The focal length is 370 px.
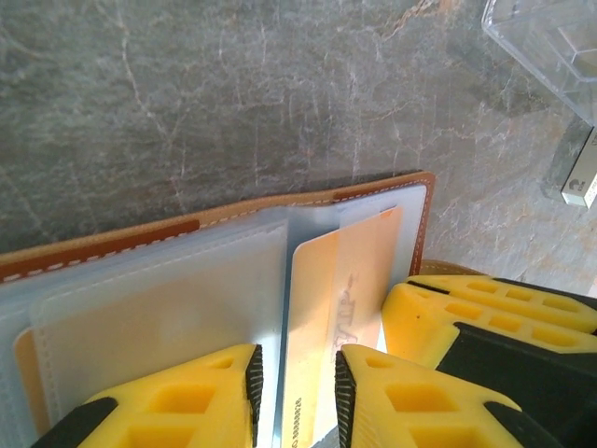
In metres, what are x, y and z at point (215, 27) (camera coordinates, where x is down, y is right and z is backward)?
(-0.041, -0.016, -0.076)

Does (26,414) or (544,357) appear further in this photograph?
(544,357)

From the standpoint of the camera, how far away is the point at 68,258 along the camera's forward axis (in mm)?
67

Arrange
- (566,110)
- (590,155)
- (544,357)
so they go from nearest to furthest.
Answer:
(544,357) < (566,110) < (590,155)

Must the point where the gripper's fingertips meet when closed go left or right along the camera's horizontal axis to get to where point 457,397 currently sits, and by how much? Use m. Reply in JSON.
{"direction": "right", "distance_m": 0.028}

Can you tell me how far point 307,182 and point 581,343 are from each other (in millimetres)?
87

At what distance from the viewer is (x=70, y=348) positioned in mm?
65

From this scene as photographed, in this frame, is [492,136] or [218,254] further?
[492,136]

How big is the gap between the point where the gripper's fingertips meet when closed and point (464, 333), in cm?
4.8

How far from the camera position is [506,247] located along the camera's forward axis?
23.6 cm

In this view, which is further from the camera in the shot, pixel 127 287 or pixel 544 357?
pixel 544 357

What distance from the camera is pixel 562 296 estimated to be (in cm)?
13.0

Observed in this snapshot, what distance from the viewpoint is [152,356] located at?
76 millimetres

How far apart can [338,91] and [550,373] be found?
9.0 centimetres

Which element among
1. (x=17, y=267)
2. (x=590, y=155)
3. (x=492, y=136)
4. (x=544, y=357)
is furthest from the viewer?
(x=590, y=155)

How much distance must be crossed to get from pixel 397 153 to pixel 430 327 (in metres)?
0.059

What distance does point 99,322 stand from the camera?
0.067 metres

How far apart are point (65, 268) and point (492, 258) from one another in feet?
0.752

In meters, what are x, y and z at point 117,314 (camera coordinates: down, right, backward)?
(0.017, -0.034, -0.069)

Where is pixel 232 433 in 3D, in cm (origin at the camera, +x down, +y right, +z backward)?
(3.7, -1.1, -6.4)

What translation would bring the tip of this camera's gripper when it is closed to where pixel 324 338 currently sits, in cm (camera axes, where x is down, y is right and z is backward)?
(0.1, 0.8, -2.2)

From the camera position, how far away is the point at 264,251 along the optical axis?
8.9 cm

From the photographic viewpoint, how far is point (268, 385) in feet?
0.342

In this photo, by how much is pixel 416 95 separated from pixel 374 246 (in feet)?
0.176

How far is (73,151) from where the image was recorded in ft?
0.220

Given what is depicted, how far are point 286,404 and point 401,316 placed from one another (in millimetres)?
49

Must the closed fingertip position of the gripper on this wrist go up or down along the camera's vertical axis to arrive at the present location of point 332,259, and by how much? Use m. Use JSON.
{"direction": "up", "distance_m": 0.024}
